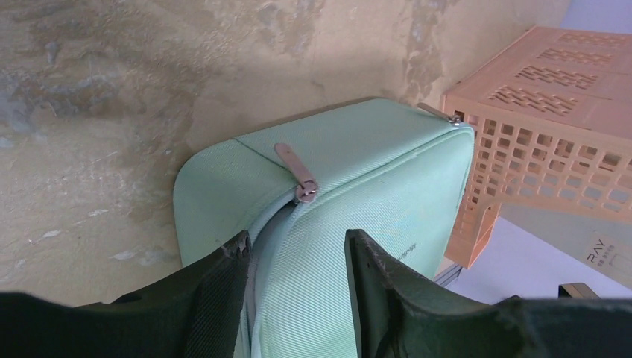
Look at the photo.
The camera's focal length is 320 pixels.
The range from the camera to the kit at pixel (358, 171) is 19.5cm.
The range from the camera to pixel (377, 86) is 31.8cm.
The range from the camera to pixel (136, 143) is 18.0cm.
